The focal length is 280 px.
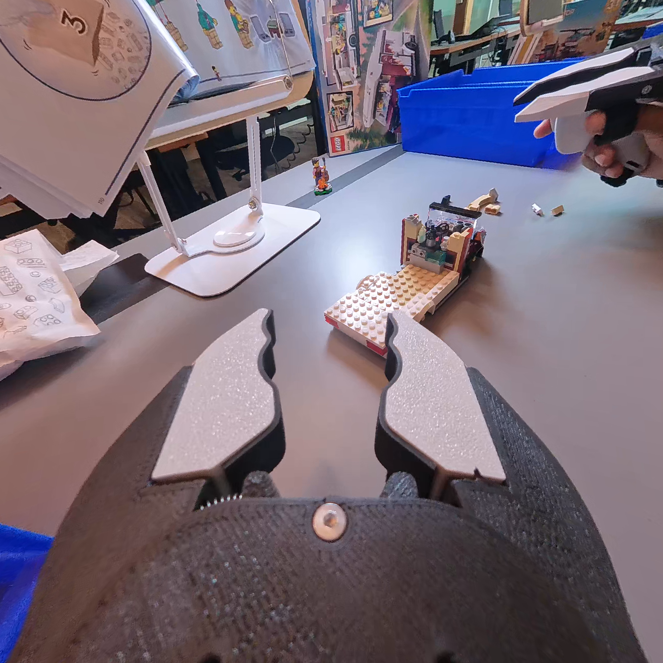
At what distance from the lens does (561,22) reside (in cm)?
93.3

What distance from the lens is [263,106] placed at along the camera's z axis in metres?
0.310

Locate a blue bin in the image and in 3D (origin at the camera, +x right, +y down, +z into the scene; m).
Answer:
[462, 122], at (0.227, -0.361, 0.480)

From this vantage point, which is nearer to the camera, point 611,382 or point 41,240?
point 611,382

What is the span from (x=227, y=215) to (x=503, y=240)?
1.338 ft

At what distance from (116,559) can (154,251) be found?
0.467 m

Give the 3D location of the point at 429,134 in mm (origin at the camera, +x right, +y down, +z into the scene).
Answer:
(188, -380, 535)

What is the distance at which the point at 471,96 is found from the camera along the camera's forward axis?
0.445m

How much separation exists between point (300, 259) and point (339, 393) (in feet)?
0.664

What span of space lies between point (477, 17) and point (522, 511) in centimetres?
674.9

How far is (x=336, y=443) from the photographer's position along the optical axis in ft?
0.605

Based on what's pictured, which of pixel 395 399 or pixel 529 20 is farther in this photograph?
pixel 529 20

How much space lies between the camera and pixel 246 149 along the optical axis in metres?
1.962

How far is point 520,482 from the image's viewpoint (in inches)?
2.37

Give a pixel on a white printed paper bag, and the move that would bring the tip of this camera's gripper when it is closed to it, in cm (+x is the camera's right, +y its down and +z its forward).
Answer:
(32,305), offset (-28.5, -1.6, 12.1)

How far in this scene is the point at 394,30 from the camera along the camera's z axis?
0.510m

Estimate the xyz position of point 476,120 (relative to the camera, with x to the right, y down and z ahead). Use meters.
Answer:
(0.240, -0.350, 0.462)

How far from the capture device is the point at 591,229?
0.310 m

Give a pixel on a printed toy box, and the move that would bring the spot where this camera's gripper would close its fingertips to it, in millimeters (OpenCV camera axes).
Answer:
(355,71), offset (47, -496, 397)

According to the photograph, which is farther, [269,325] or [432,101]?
[432,101]

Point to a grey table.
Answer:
(538,340)
